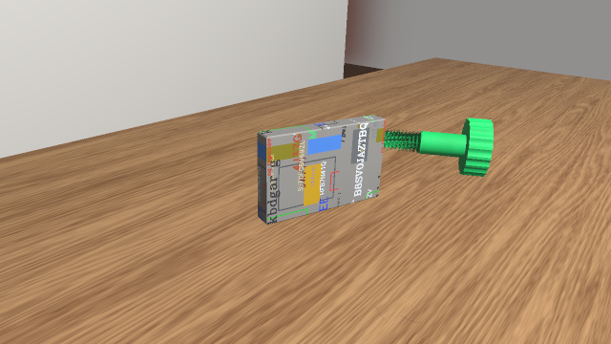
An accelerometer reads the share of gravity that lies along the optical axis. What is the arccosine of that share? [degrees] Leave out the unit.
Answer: 67
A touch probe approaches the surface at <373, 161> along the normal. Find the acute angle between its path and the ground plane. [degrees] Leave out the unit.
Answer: 0
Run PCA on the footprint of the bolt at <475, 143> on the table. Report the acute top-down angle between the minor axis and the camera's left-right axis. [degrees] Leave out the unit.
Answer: 79
